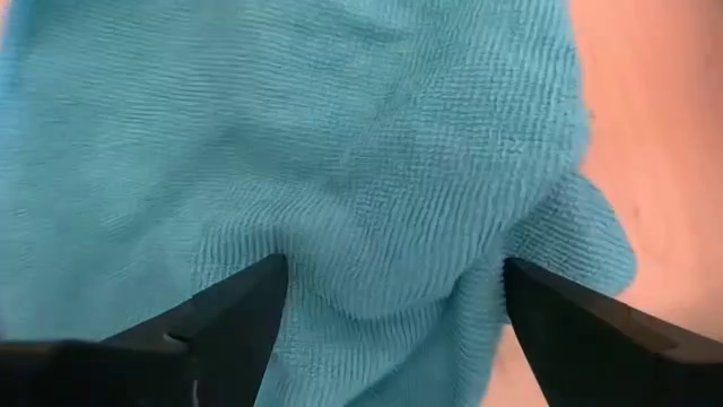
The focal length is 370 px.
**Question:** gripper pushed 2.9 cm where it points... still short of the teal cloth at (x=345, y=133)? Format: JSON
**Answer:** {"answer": false}

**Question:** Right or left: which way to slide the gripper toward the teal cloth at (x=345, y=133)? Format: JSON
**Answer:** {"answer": "left"}

